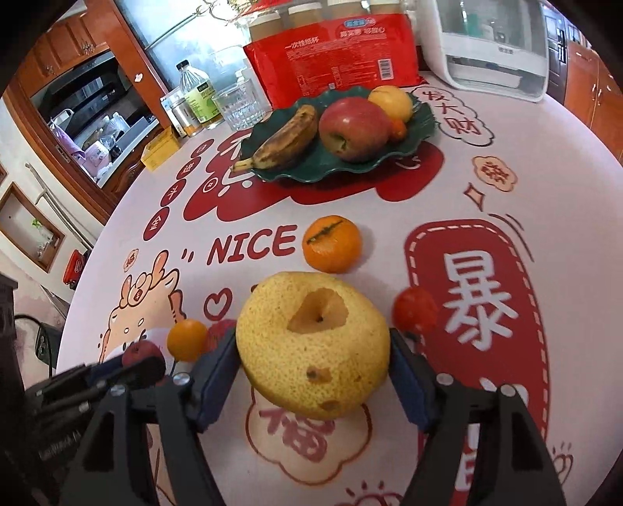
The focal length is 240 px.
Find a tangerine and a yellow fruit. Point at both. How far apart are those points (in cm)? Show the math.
Tangerine: at (332, 242), depth ≈ 14.1 cm
Yellow fruit: at (390, 102), depth ≈ 19.9 cm
Gap across the image ≈ 17.6 cm
Depth gap = 19.9 − 14.1 = 5.8 cm
Straight-line distance = √(gap across the image² + depth gap²) = √(17.6² + 5.8²) = 18.5 cm
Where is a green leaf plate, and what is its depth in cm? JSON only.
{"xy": [423, 117], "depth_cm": 20.4}
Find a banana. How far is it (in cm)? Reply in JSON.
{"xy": [286, 138], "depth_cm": 21.8}
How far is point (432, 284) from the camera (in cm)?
14.1
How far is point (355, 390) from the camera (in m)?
0.08
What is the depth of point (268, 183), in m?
0.25
